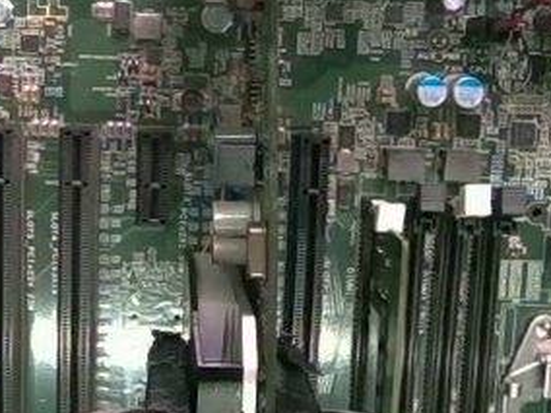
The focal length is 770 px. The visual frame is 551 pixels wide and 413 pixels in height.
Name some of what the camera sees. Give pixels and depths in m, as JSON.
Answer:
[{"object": "gpu", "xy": [224, 334], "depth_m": 0.141}]

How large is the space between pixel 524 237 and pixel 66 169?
4.97 inches

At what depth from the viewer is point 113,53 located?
0.653 ft

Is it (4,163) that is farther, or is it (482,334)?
(482,334)

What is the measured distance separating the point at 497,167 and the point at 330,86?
50 mm

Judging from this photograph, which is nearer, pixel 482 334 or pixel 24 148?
pixel 24 148

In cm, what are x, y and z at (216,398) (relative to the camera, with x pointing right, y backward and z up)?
(-1.0, -13.2, -3.2)

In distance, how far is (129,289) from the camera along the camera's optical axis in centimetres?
21.1

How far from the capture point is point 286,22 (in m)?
0.20

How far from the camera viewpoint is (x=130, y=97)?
7.94 inches

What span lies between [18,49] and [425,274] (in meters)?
0.13

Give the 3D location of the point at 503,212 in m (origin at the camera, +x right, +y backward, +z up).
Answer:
(0.056, -0.199, -0.001)

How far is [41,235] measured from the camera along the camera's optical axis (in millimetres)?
206

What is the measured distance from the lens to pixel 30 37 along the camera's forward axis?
0.20 meters

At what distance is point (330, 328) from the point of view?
0.22m

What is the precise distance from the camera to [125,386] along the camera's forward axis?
0.22m

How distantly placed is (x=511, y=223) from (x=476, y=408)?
5.3 centimetres
